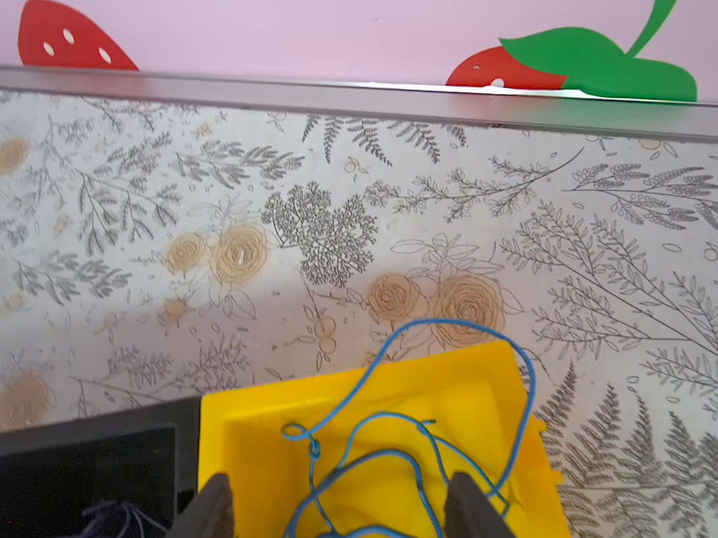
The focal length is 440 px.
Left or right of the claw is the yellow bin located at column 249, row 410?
Left, as far as I can tell.

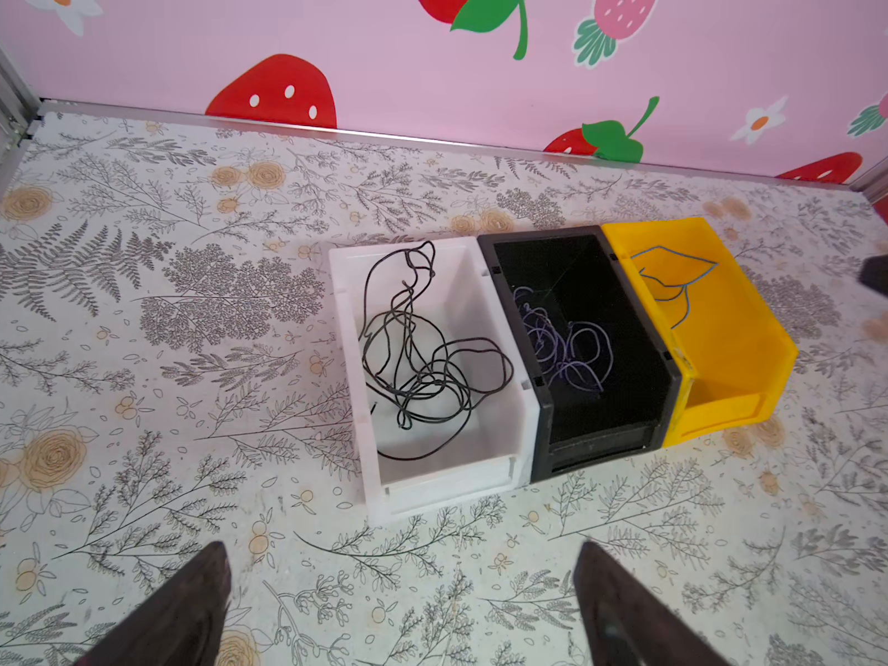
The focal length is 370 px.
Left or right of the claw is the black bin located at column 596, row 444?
Right, as far as I can tell.

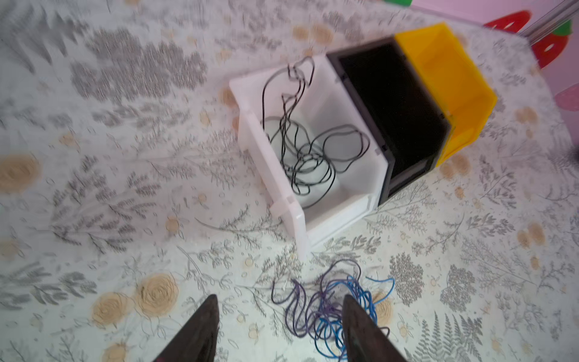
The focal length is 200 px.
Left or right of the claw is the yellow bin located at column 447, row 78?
Right, as far as I can tell.

